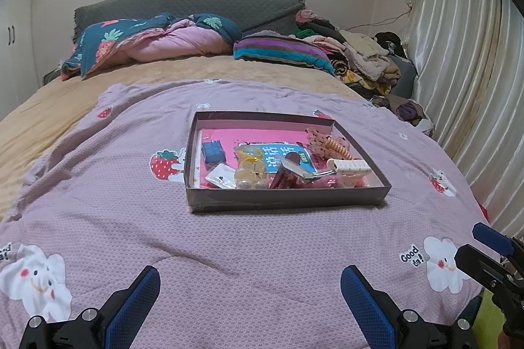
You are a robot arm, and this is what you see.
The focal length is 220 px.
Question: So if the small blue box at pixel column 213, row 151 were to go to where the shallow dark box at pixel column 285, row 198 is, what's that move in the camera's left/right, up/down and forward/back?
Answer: 9.7 cm right, 7.1 cm down, 4.6 cm back

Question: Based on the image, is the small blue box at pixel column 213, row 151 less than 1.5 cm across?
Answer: no

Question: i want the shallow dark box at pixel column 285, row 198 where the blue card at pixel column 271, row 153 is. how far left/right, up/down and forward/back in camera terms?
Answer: 0.6 cm left, 8.2 cm up, 9.8 cm forward

